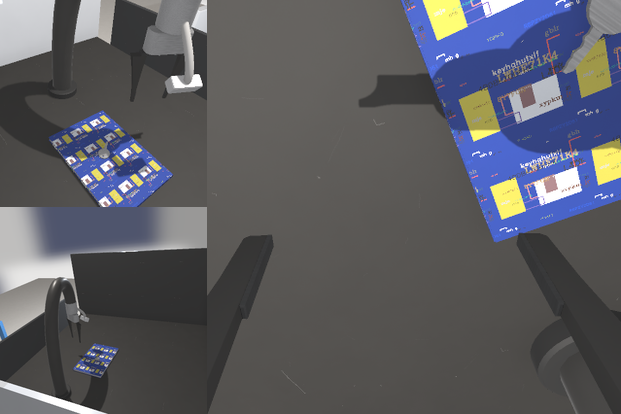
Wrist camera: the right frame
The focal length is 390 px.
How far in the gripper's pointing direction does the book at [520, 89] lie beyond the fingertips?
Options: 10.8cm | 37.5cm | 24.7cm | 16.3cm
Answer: 10.8cm
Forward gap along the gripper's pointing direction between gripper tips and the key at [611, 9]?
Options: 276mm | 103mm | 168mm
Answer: 103mm
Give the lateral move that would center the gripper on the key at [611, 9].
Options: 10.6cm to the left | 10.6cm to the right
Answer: 10.6cm to the right
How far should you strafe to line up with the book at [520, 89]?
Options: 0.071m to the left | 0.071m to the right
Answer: 0.071m to the right
